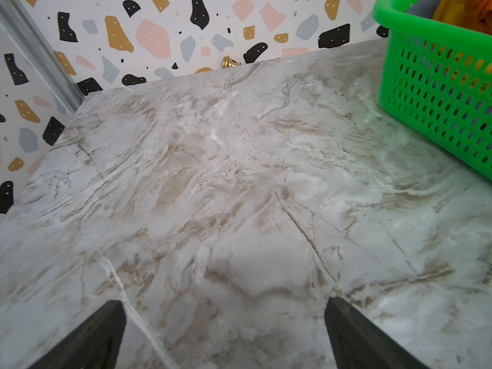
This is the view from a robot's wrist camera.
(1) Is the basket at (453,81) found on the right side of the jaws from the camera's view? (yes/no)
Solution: Yes.
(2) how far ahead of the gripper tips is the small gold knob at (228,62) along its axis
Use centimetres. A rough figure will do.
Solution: 39
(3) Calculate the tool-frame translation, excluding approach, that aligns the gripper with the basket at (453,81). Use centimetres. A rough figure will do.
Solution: right: 19 and up: 9
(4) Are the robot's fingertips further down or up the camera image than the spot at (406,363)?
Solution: Up.
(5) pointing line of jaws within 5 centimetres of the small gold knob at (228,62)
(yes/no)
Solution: No.
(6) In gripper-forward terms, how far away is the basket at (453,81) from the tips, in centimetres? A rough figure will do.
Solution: 13
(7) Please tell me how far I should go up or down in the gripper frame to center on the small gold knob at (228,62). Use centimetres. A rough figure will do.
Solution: up: 11
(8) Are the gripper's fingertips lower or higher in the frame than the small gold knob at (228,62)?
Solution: Lower.
